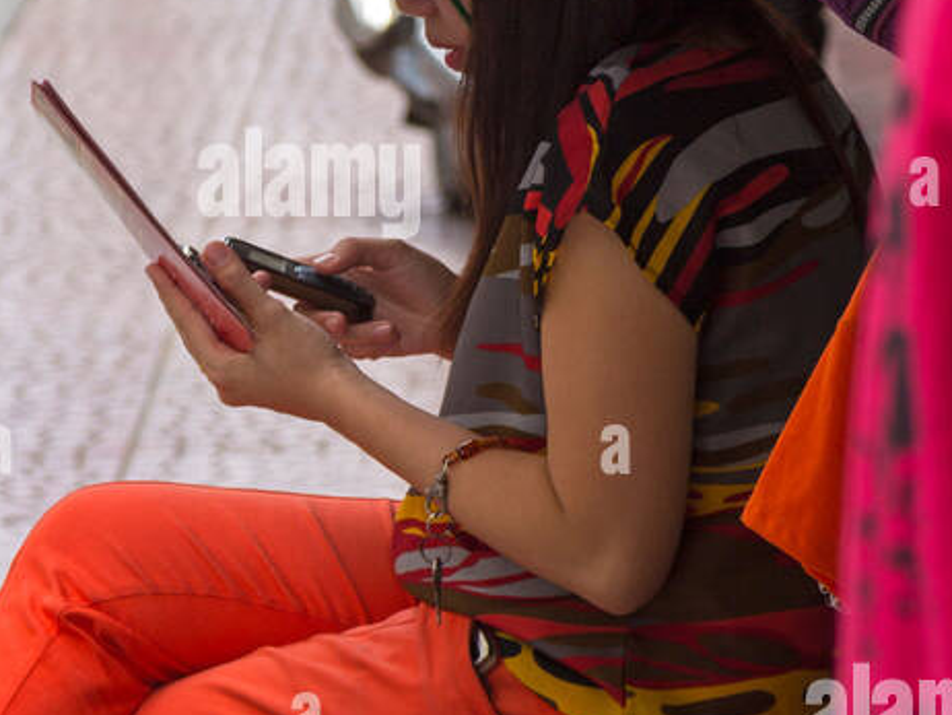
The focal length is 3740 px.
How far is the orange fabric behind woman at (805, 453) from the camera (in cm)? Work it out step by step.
Opposite edges: (868, 271), (833, 597)
Actual span ≈ 21.4 cm
Span in the image = √((868 - 833)² + (597 - 271)²) = 328 px
Distance from the camera = focal length · actual span / span in the image = 3740 · 21.4 / 328 = 244.0 cm
